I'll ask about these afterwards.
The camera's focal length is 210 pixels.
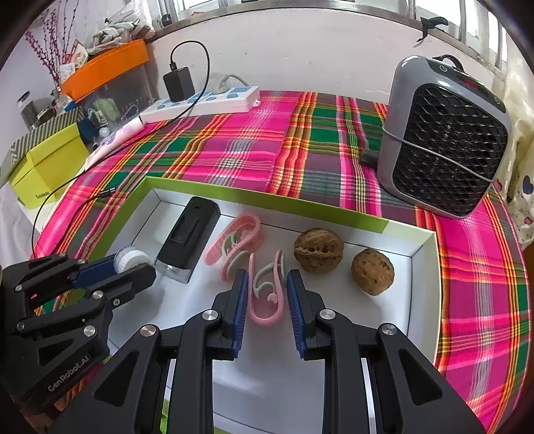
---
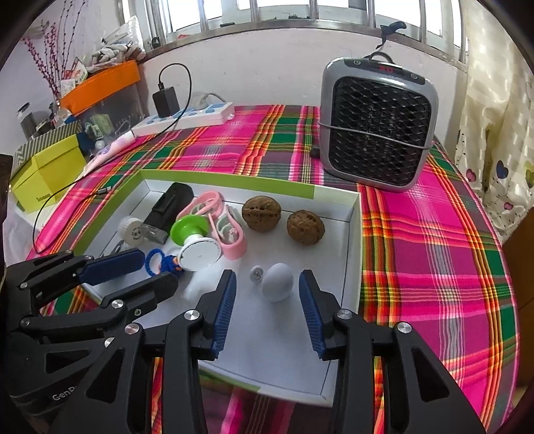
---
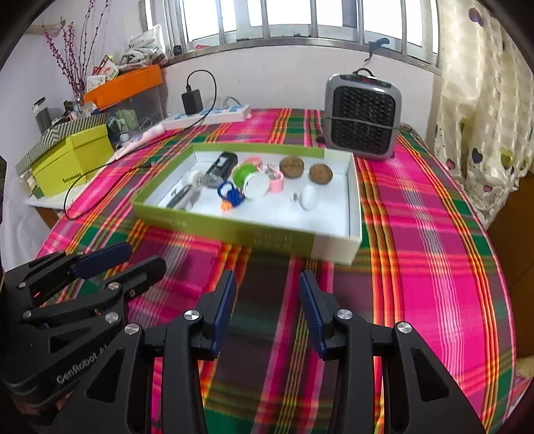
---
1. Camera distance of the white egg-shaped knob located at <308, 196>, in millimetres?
212 mm.
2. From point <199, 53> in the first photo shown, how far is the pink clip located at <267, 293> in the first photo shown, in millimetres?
543 mm.
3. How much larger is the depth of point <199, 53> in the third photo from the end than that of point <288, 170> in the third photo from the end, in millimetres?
161 mm.
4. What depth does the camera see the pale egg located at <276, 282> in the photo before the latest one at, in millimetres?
121 mm.
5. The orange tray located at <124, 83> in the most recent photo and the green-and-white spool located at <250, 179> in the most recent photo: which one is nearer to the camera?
The green-and-white spool.
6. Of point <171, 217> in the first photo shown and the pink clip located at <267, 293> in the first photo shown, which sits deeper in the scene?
Point <171, 217> in the first photo shown.
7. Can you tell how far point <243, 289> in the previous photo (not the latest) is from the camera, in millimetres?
142 mm.
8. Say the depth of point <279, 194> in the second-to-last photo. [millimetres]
174 mm.
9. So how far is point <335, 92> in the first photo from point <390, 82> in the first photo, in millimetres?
134 mm.
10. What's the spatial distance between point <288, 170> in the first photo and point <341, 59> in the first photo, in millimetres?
342 mm.
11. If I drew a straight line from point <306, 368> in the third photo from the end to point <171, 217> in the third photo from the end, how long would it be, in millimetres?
163 mm.
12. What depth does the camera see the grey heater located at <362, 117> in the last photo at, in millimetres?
240 mm.
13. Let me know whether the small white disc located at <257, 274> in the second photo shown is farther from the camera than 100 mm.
Yes.
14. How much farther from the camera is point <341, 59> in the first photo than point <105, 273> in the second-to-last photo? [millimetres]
194 mm.
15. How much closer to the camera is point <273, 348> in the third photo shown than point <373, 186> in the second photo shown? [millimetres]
67 mm.
